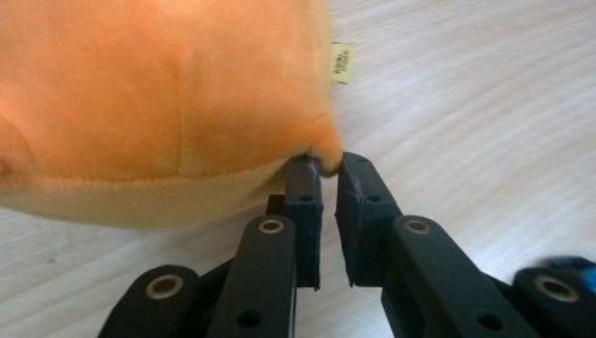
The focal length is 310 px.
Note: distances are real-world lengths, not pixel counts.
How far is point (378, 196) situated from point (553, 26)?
19.4 centimetres

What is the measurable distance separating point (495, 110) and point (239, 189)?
0.474 feet

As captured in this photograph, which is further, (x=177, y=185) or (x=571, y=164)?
(x=571, y=164)

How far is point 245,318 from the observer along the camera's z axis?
5.0 cm

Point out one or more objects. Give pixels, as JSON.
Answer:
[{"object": "round orange plush toy", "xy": [160, 106]}]

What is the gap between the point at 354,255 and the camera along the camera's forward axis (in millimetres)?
80

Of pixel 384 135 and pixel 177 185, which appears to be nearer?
pixel 177 185

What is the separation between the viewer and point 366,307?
0.425 feet

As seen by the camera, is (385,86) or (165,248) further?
(385,86)

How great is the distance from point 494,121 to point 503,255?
0.228 feet

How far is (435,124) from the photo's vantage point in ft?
0.527

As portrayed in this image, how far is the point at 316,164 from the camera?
100 mm

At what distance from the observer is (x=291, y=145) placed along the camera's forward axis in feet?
0.343

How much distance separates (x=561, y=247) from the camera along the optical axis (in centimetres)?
13.9

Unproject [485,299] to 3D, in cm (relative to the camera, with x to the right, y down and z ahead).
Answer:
(3.1, 2.2, 5.0)

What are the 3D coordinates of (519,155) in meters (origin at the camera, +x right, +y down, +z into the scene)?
(0.113, -0.007, 0.154)

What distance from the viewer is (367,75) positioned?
17.1cm

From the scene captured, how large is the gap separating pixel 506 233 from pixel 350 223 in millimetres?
101
